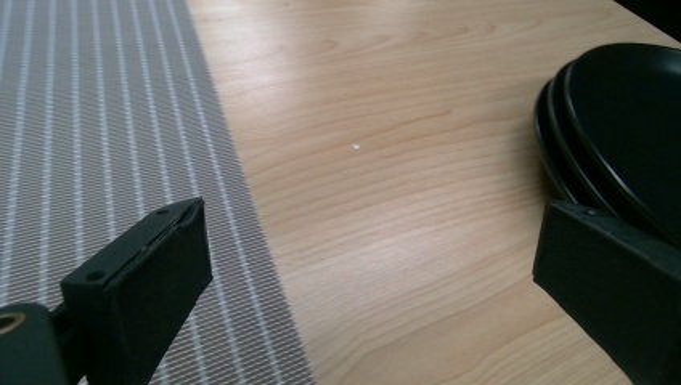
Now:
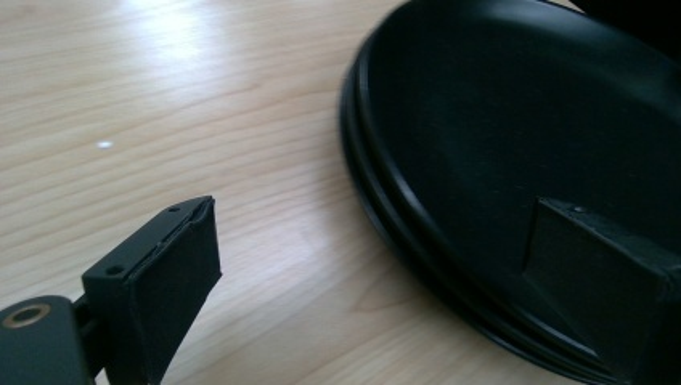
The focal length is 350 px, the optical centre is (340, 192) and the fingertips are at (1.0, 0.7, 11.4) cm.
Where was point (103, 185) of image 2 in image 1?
[361, 175]
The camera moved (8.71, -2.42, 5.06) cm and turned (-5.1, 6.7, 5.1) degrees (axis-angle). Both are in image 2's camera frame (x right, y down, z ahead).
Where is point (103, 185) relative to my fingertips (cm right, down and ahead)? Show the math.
Match in image 1: (361, 175)
Lens distortion: small
With the camera's turn undone = (361, 175) rotated by (5.1, -6.7, -5.1) degrees = (317, 144)
Disparity in x = 317 - 103 = 214 px
Pixels from centre = 317 - 340 = -23 px
Depth = (focal length * move right - pixels from centre * move ahead) / disparity = (350 * 8.71 - (-23) * 5.06) / 214 = (3048.5 - (-116.38)) / 214 = 3164.88 / 214 = 14.8 cm
Right of the camera = (x - centre x) * depth / focal length = (103 - 340) * 14.8 / 350 = -10.0 cm
Down from the camera = (y - centre y) * depth / focal length = (185 - 192) * 14.8 / 350 = -0.3 cm
From the fingertips = (right, down, depth) - fingertips = (-10.0, -0.3, 14.8) - (1.0, 0.7, 11.4) = (-11.0, -1.0, 3.4) cm
Between the fingers? no
